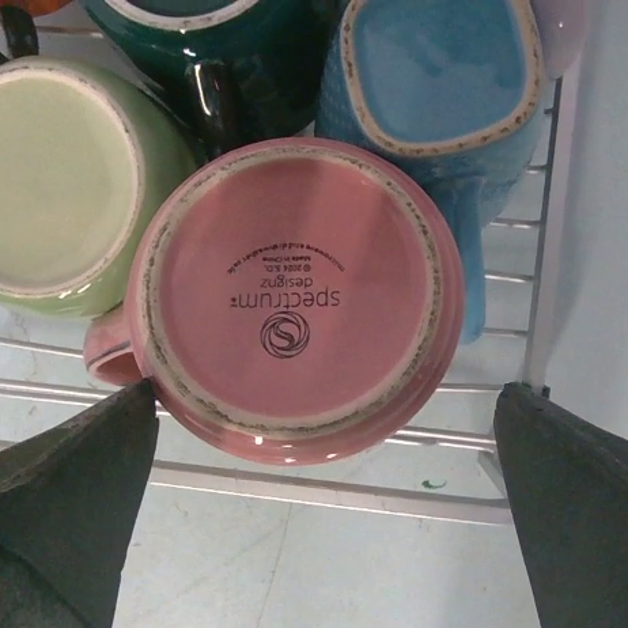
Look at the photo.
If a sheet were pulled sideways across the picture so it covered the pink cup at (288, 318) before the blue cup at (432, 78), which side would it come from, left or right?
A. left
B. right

A.

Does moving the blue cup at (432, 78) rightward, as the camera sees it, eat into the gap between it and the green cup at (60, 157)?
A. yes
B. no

B.

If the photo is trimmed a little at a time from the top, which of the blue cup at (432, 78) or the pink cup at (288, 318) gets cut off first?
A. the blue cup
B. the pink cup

A.

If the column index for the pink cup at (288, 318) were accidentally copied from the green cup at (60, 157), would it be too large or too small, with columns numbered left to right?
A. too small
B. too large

A.

